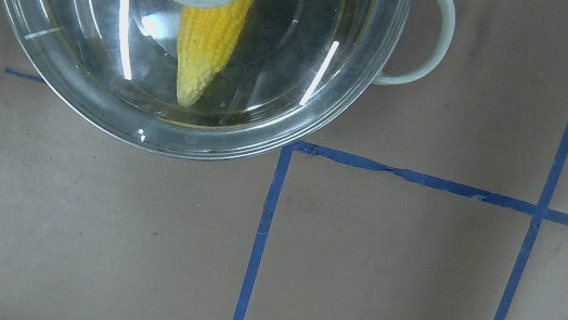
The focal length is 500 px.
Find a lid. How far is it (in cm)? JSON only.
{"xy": [98, 60], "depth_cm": 33.6}
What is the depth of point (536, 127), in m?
0.44
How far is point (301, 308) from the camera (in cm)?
46.8
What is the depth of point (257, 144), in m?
0.31
